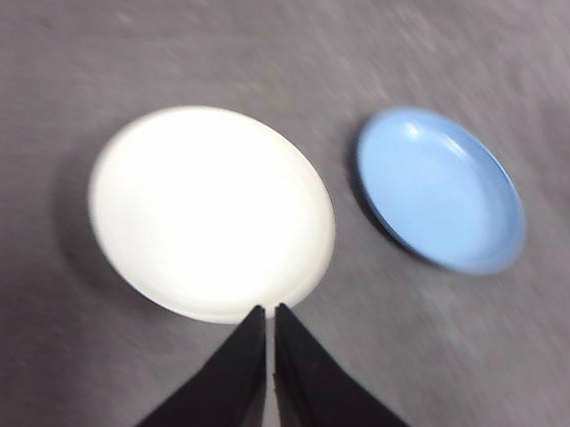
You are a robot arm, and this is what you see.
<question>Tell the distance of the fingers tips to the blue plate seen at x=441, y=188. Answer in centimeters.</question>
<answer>The distance separating the blue plate seen at x=441, y=188 from the fingertips is 43.8 centimeters.</answer>
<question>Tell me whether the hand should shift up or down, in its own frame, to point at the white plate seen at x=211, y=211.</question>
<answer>For pointing at the white plate seen at x=211, y=211, the required vertical shift in the gripper frame is down.</answer>
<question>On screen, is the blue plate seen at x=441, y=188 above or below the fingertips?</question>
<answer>The blue plate seen at x=441, y=188 appears above the fingertips in the 2D image.</answer>
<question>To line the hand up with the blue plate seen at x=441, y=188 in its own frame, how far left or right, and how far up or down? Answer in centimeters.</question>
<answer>To center the blue plate seen at x=441, y=188 on the tool axis, the gripper moves 19.1 centimeters right and 8.8 centimeters down.</answer>
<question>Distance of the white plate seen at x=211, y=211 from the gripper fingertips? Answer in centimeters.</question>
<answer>The white plate seen at x=211, y=211 sits 28.4 centimeters from the gripper's fingertips.</answer>
